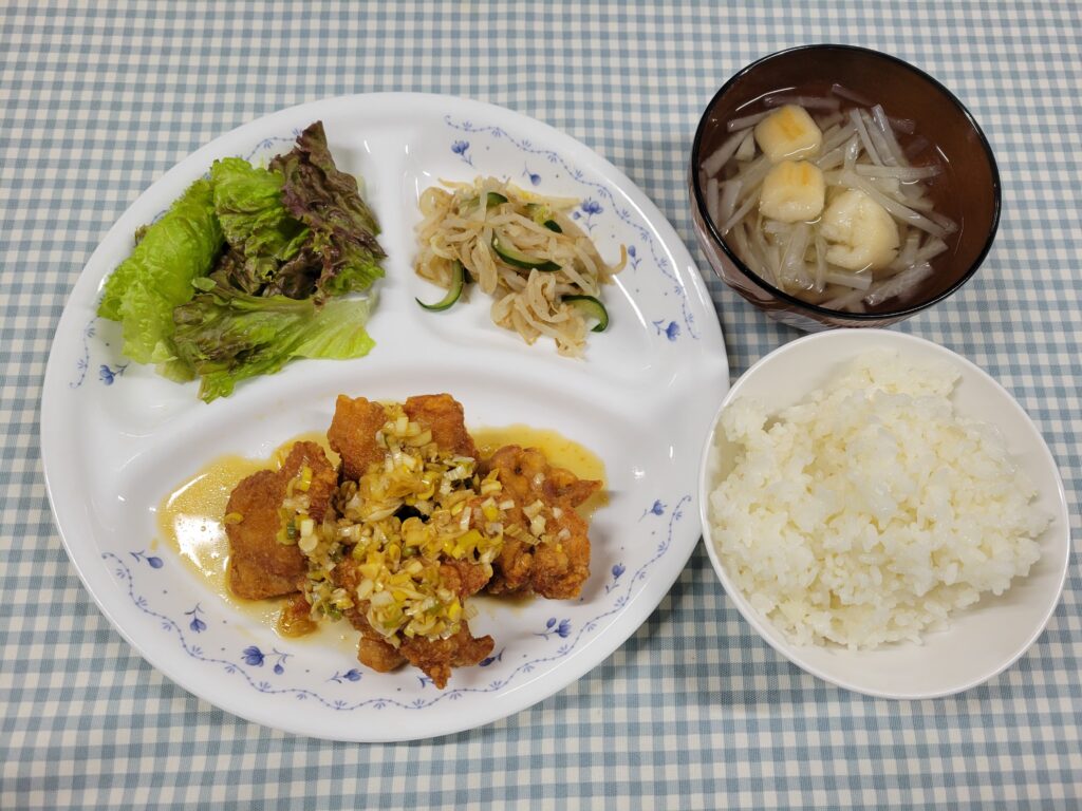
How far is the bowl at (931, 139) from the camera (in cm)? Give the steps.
Opposite edges: (687, 185), (1000, 185)
Real size ≈ 12.4 cm
Size in the image = 1000 - 687 = 313 px
Focal length ≈ 810 px
Distance from the camera = focal length × real size / size in the image = 810 × 12.4 / 313 = 32.1 cm
